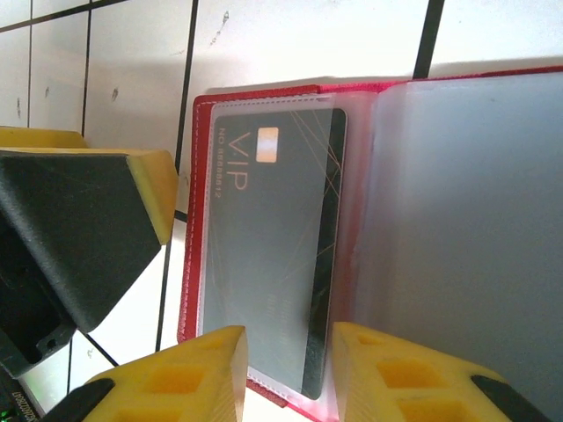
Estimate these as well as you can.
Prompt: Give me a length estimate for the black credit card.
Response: Maybe 85 mm.

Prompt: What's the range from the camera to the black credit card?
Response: Maybe 107 mm.

